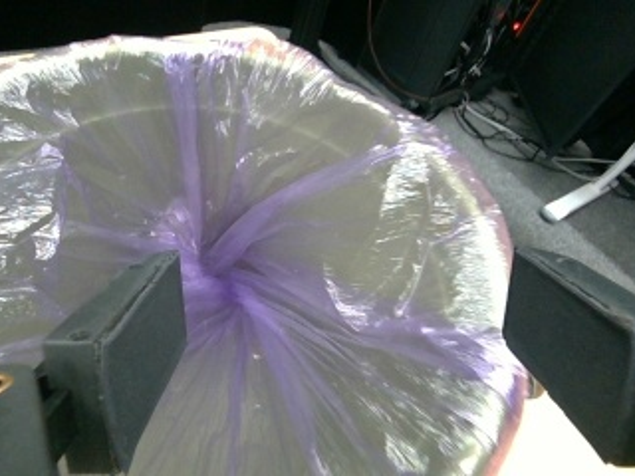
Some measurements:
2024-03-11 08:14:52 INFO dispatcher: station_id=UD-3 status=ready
Range to the purple liner at pixel (x=235, y=288)? Round it. Use a full sentence. The distance from the camera to the purple liner at pixel (x=235, y=288) comes out to 9 inches.
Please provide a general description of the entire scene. A thin, translucent purple plastic bag is spread over a round, bin-like container, with its folds gathered towards a central point. Two dark gripper jaws extend into view from the left and right. In the dim background, there are cables on a grey floor, dark equipment and a small red light.
How much more distant than pixel (x=231, y=233) is pixel (x=411, y=22)? Round it. Use a full sentence. The depth of pixel (x=411, y=22) exceeds that of pixel (x=231, y=233) by 50 inches.
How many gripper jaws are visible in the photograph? Two jaws
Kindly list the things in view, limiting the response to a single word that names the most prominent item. Bag
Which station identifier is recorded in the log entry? UD-3
What's the z-distance of pixel (x=493, y=334) from the camera? Round it. Tell me briefly. The distance from the camera to pixel (x=493, y=334) is 6 inches.
Estimate how far pixel (x=451, y=112) lies from the purple liner at pixel (x=235, y=288) in the physical scene. Round it. Use a full sentence. A straight line from the purple liner at pixel (x=235, y=288) to pixel (x=451, y=112) would be 70 inches long.
